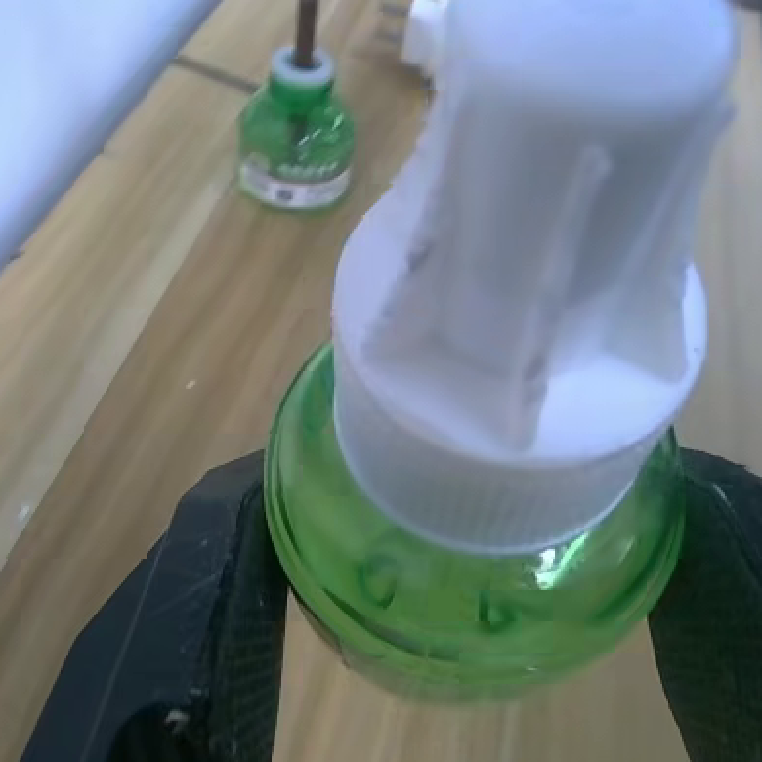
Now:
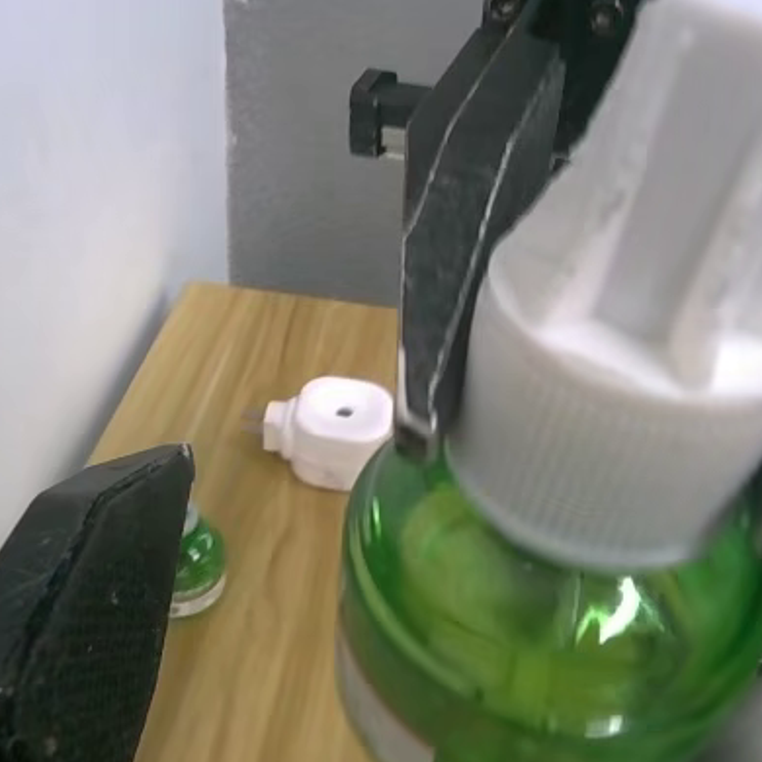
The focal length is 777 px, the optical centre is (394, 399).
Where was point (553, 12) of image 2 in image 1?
out of view
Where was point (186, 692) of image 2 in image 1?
[298, 285]
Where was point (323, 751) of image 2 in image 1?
hidden
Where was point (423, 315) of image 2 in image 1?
moved
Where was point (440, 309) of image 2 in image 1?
moved
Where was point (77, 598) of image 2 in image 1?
on the gripper
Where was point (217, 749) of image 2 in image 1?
hidden
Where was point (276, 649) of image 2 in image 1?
hidden
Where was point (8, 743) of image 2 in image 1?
on the gripper
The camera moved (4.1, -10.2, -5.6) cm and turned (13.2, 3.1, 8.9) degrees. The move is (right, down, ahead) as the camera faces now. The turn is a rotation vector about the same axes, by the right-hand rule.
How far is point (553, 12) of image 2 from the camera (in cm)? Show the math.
In image 1: out of view, so can't triangulate
Depth by eye ≈ 11.8 cm
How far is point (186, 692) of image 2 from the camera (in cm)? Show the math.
In image 1: (298, 285)
Lens distortion: small
Without the rotation = (298, 285) rotated by (-13.2, -3.1, -8.9) degrees = (253, 484)
Shift in y = 484 − 692 = -208 px
Pixels from centre = 484 − 399 = 85 px
Depth = (focal length × move down − pixels from centre × move ahead) ÷ shift = (777 × (-10.2) − 85 × (-5.6)) ÷ (-208) = (-7925.4 − (-476)) ÷ (-208) = -7449.4 ÷ (-208) = 35.8 cm
